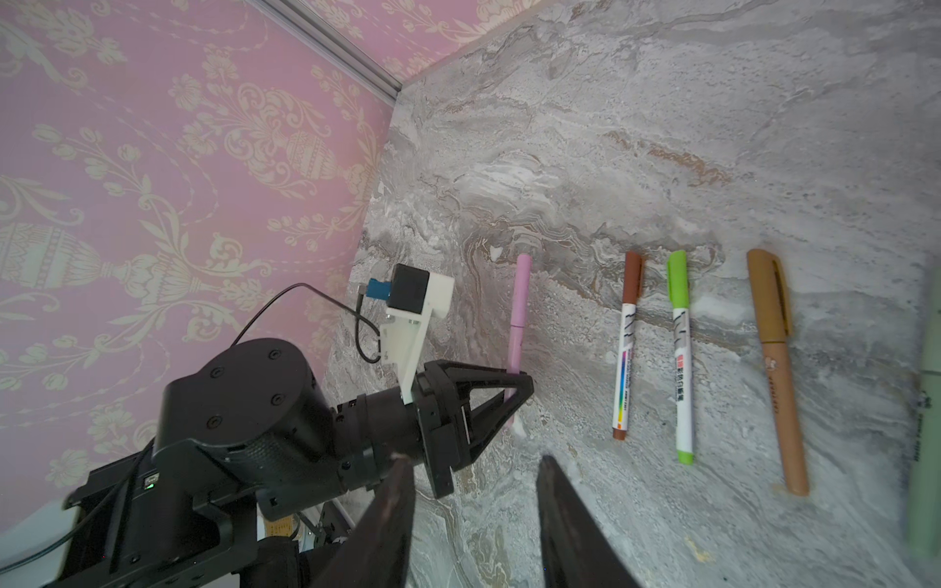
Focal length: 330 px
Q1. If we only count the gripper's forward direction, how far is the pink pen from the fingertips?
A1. 21.2 cm

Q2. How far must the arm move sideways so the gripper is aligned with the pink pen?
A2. 4.6 cm right

